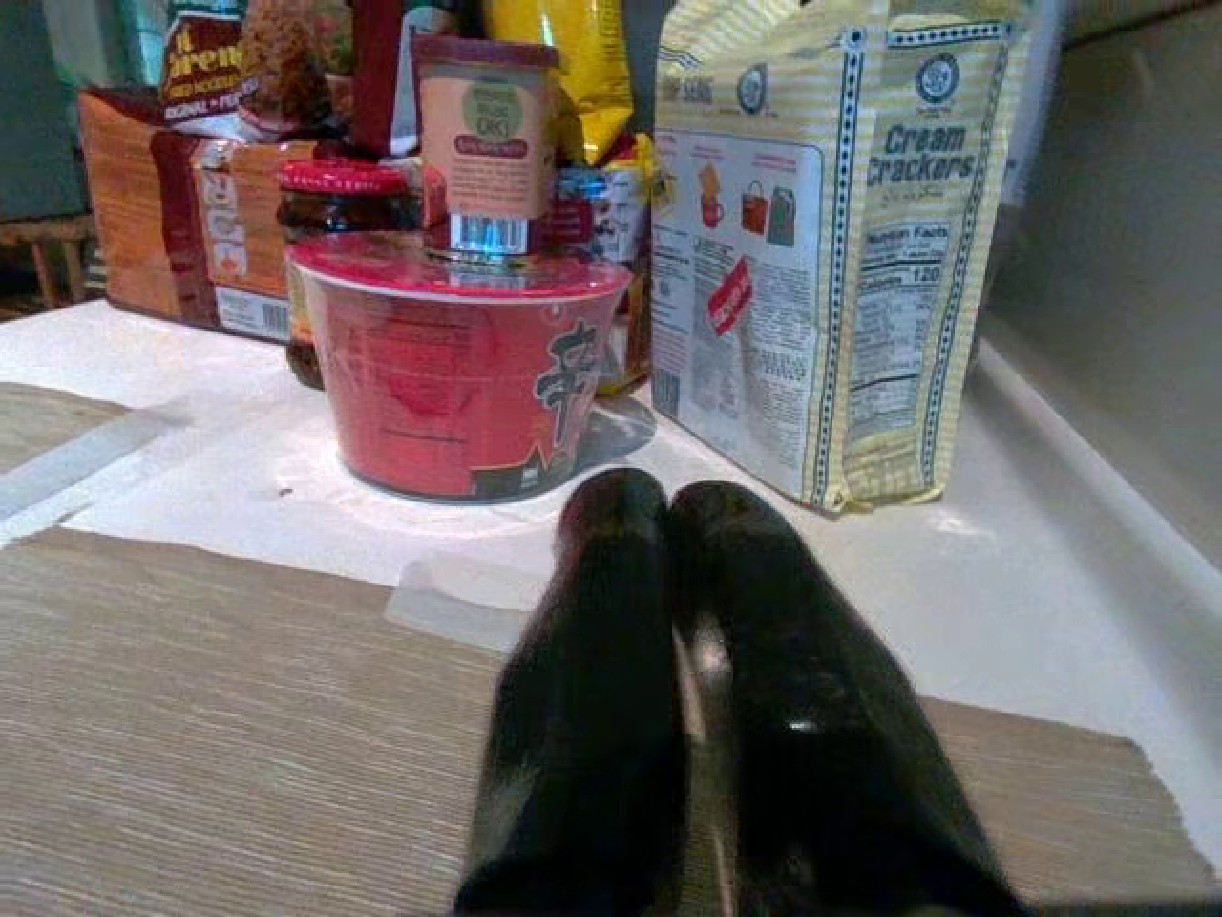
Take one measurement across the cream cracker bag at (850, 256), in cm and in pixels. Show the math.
Actual size ≈ 14.7 cm
Endpoints: (653, 255), (990, 258)
Size in the image = √((990 − 653)² + (258 − 255)²) = 337 px
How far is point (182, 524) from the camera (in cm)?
26.2
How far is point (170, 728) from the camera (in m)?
0.178
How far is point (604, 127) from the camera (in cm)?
37.9
